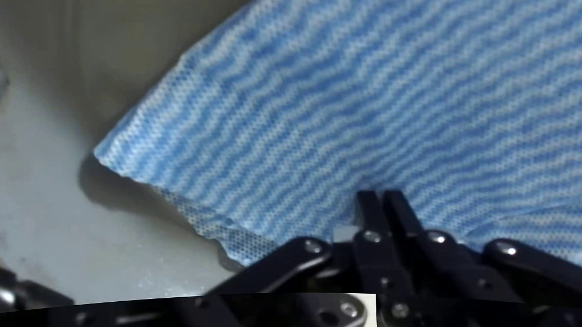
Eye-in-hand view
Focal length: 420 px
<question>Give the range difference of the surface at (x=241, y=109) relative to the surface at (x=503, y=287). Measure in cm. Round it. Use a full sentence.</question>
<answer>From the camera, the surface at (x=241, y=109) is more distant than the surface at (x=503, y=287) by 5 cm.</answer>
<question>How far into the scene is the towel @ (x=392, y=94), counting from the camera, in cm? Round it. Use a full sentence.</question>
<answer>Along the camera's viewing axis, the towel @ (x=392, y=94) is 14 cm out.</answer>
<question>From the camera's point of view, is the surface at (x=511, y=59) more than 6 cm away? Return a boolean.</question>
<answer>True</answer>
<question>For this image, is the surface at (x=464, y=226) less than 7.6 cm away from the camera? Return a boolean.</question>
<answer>False</answer>
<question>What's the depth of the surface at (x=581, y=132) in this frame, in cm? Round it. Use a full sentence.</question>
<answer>From where the picture was taken, the surface at (x=581, y=132) is about 14 cm away.</answer>
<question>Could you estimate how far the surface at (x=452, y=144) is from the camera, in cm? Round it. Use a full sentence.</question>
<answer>The surface at (x=452, y=144) is at a depth of 15 cm.</answer>
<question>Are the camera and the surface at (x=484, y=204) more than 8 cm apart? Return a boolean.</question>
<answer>True</answer>
